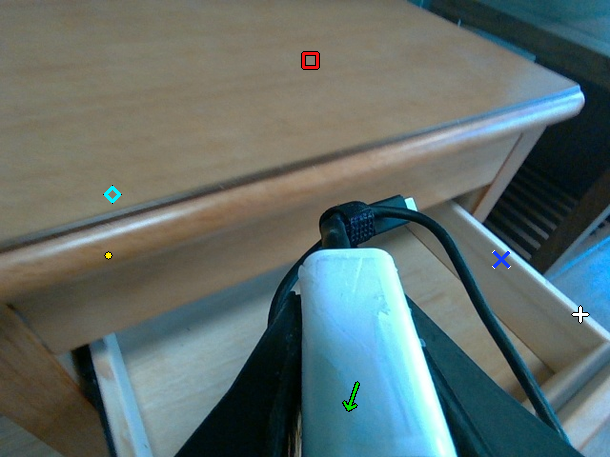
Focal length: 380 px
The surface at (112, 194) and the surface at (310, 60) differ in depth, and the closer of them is the surface at (112, 194).
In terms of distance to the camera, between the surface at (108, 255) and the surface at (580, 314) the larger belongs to the surface at (580, 314).
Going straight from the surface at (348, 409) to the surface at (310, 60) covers 31.8 cm.
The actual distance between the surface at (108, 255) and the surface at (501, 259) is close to 32.3 cm.
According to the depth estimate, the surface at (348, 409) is 6.2 cm from the camera.
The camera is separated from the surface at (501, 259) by 34.8 cm.
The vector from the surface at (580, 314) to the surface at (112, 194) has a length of 35.6 cm.
